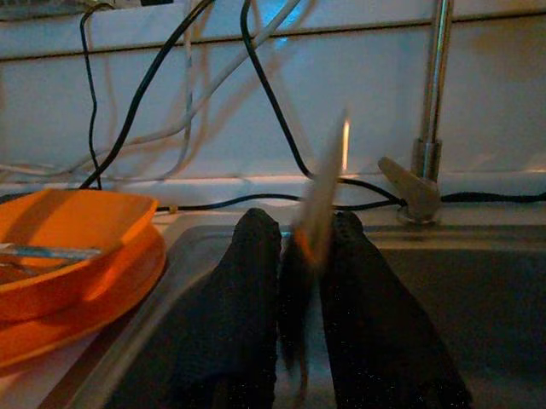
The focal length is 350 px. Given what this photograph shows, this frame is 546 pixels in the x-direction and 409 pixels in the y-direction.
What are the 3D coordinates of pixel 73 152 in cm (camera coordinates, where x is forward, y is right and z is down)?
(41.3, -23.8, -5.6)

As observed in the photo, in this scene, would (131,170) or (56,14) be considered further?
(131,170)

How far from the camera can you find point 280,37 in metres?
0.333

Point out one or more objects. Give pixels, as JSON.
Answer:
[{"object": "thin pale stick", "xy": [327, 184]}]

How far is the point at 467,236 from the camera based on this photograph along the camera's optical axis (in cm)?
32.3

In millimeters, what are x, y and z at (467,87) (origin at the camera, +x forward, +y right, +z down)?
(331, 192, -109)

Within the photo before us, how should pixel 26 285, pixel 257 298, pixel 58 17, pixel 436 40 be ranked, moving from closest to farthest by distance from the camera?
pixel 257 298
pixel 26 285
pixel 436 40
pixel 58 17

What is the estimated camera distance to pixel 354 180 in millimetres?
377

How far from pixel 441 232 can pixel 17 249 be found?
0.369 m

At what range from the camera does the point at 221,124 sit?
0.378 m

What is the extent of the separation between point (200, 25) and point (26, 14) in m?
0.185

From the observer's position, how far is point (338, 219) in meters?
0.084

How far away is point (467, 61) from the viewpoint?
0.322 m

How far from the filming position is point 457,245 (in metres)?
0.313

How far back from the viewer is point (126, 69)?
0.361 metres

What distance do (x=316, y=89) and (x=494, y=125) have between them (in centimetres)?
18.2

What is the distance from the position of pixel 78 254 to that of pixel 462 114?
1.233 ft

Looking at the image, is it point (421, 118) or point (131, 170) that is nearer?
point (421, 118)
